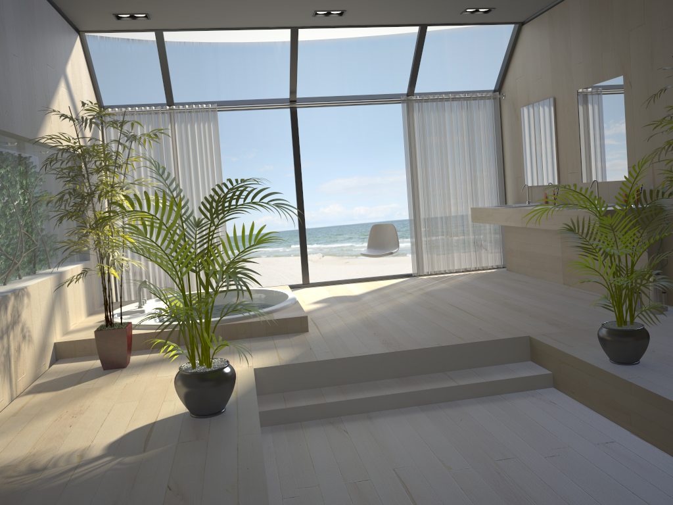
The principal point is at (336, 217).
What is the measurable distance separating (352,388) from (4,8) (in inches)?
127

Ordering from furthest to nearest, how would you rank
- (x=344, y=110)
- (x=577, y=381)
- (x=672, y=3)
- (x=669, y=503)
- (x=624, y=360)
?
(x=344, y=110)
(x=672, y=3)
(x=577, y=381)
(x=624, y=360)
(x=669, y=503)

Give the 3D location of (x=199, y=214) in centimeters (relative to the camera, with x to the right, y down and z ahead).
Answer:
(-149, -3, 632)

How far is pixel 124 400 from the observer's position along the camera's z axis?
3150 millimetres

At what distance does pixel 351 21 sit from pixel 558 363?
385cm

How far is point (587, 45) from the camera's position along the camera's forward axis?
17.1 ft

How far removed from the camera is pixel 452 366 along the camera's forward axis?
3.80 m

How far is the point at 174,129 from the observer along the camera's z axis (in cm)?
623

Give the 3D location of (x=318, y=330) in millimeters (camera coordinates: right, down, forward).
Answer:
(-139, 869, 4480)

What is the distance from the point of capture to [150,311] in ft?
16.8

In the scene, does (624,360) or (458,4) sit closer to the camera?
(624,360)

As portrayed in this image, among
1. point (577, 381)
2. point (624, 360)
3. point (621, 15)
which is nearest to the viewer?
point (624, 360)

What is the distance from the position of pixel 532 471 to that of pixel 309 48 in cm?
1551

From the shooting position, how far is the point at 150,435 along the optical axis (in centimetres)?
264

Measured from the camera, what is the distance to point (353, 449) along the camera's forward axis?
2.96 m

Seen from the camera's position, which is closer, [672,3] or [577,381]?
[577,381]

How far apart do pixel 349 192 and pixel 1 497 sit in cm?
1503

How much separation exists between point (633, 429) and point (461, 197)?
13.5 ft

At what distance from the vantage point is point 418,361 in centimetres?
376

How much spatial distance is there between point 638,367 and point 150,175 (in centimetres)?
492

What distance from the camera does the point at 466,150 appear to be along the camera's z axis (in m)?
6.83

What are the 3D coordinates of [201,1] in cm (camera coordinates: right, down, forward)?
(-115, -184, 497)
